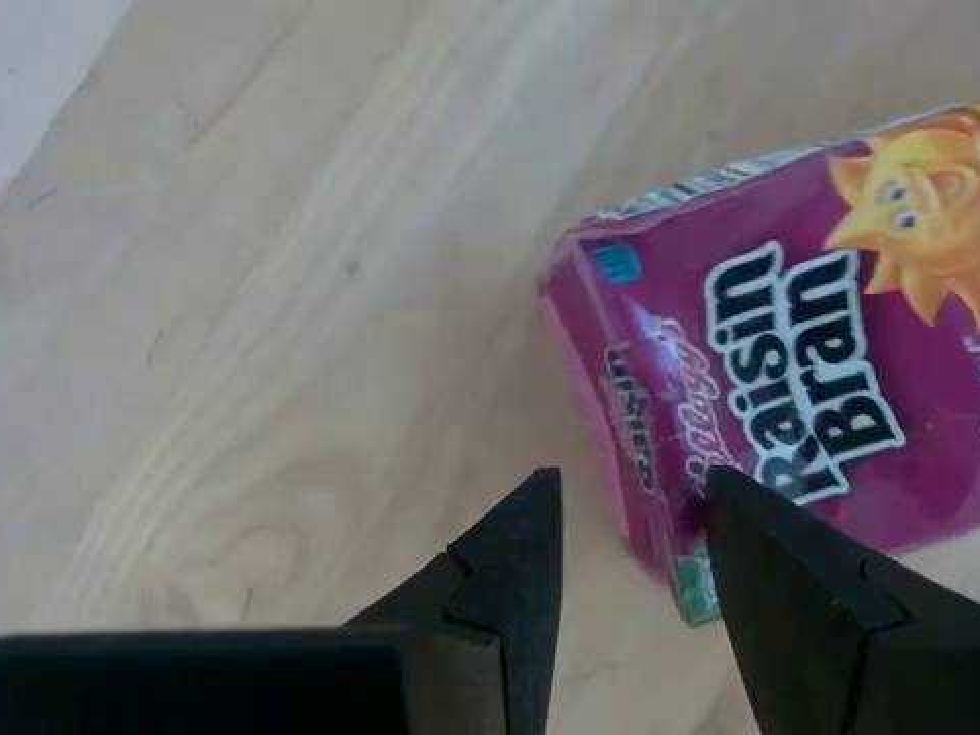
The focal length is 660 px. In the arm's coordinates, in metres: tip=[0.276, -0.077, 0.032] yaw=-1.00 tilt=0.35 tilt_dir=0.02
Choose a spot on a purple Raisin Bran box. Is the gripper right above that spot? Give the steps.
Purple Raisin Bran box: pixel (887, 319)
Going straight down, the gripper lands at: (627, 487)
Error right in the picture ~ 0.044 m
Error up in the picture ~ 0.029 m
Picture right, in the arm's axes = (cos(yaw), sin(yaw)) = (cos(-1.00), sin(-1.00)) = (0.540, -0.841)
Picture up, in the arm's axes = (-sin(yaw), cos(yaw)) = (0.841, 0.540)
Move = error right * picture right + error up * picture up = 0.044 * (0.540, -0.841) + 0.029 * (0.841, 0.540) = (0.048, -0.021) m
Target = tip + move = (0.276, -0.077) + (0.048, -0.021) = (0.324, -0.098) m
Distance to move = sqrt(0.048**2 + (-0.021)**2) = 0.052 m
Lined up (within 0.02 m)? 0.052 >= 0.02, so no
